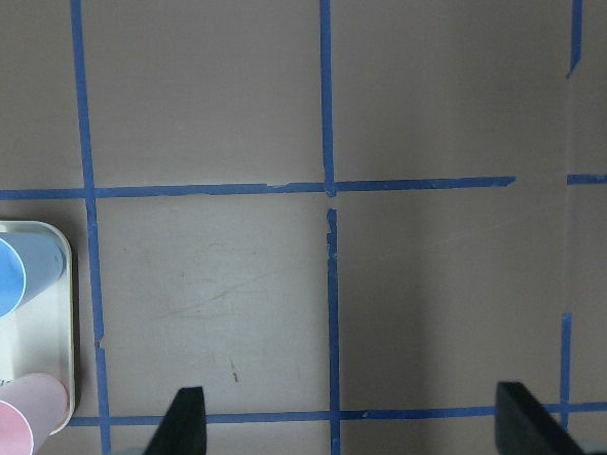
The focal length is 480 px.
Q1. i need the depth for the spot at pixel (52, 191)
A1. 18.9 inches

Q2. Next: the spot at pixel (554, 385) or the spot at pixel (530, 444), which is closer to the camera?
A2. the spot at pixel (530, 444)

Q3. Compute the depth of the spot at pixel (410, 97) in camera coordinates.
A3. 18.3 inches

